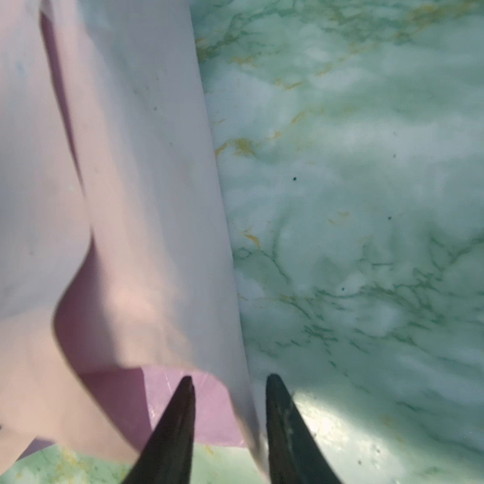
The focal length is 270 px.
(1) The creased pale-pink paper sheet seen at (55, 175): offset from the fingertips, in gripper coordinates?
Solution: 1.7 inches left; 2.7 inches up; 0.3 inches forward
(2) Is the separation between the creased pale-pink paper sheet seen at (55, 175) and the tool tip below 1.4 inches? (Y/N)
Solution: N
